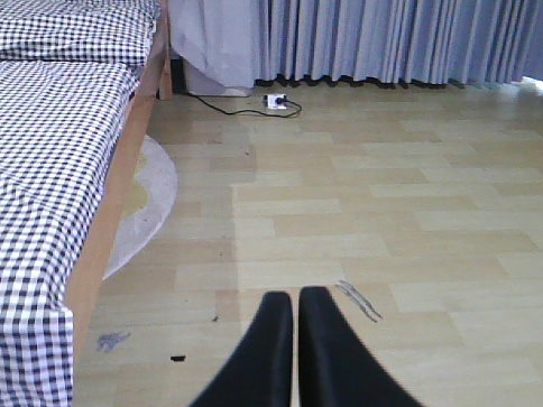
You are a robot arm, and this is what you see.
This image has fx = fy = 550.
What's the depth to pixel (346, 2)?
110 in.
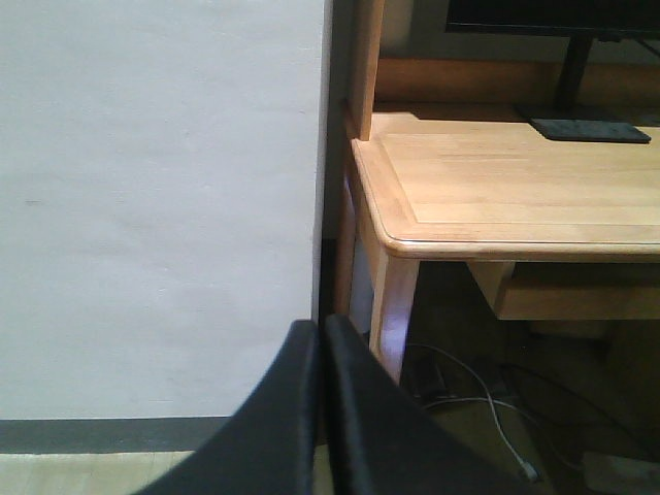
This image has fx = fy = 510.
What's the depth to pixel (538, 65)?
38 in.
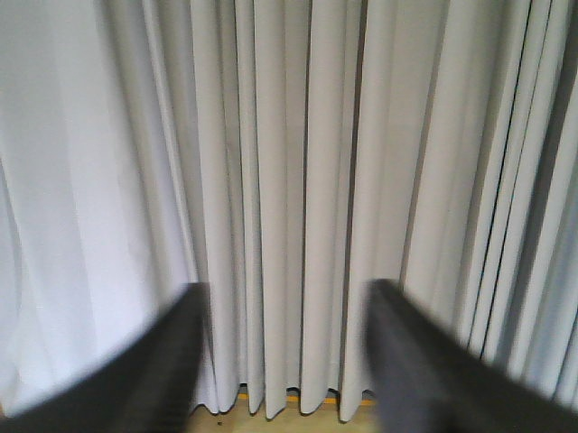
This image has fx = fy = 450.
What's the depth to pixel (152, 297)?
41 in.
